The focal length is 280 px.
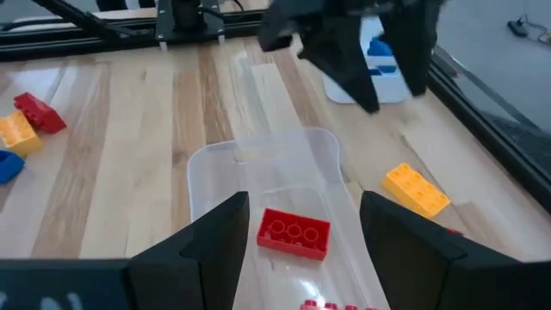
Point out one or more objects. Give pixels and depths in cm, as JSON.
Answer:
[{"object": "white tray", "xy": [389, 89], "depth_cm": 40.4}]

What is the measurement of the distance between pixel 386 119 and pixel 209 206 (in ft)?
0.902

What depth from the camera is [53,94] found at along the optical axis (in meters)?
0.431

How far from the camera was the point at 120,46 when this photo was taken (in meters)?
0.513

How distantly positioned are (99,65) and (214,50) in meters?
0.201

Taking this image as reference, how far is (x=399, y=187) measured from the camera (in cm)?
30.9

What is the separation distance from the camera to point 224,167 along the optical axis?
1.131ft

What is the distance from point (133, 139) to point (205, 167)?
115mm

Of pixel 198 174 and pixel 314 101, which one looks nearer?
pixel 198 174

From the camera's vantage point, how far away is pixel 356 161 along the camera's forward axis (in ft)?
1.166

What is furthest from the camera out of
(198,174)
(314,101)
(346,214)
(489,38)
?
(489,38)

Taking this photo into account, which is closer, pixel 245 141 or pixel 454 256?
pixel 454 256

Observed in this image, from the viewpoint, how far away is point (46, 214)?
29.9cm

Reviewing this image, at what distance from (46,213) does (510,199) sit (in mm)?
521

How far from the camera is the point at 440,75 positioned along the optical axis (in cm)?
46.6

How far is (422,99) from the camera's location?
1.441 ft

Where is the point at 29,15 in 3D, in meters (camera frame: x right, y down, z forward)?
(-0.547, -0.311, 0.610)

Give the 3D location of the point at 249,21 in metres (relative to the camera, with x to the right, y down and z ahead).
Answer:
(-0.061, -0.279, 0.573)
